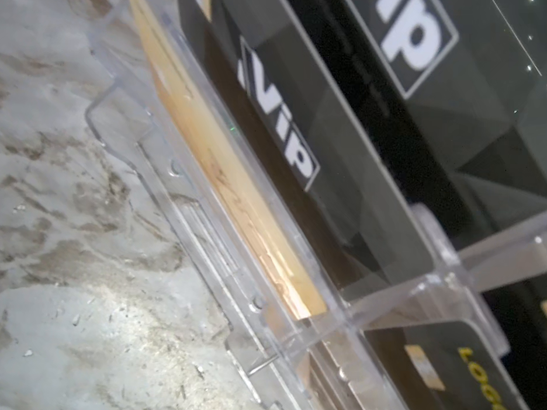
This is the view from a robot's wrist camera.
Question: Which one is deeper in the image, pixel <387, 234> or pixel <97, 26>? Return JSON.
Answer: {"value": "pixel <97, 26>"}

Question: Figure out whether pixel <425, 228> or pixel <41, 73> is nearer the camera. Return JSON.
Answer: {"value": "pixel <425, 228>"}

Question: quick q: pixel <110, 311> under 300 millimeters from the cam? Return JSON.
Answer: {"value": true}

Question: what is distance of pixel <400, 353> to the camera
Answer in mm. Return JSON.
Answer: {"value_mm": 88}

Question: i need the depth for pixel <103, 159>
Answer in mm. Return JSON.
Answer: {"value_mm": 190}

